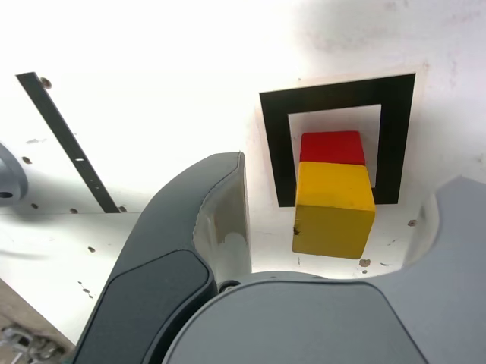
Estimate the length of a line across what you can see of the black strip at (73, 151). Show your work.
Actual span ≈ 14.8 cm
Edges: (25, 73), (111, 212)
Span in pixels = sqrt((111 - 25)^2 + (212 - 73)^2) = 163 px
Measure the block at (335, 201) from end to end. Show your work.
Actual span ≈ 5.5 cm
Edges: (331, 255), (338, 164)
Span in pixels = sqrt((338 - 331)^2 + (255 - 164)^2) = 91 px
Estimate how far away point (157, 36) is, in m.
0.194
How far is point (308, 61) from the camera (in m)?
0.186
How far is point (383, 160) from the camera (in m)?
0.219
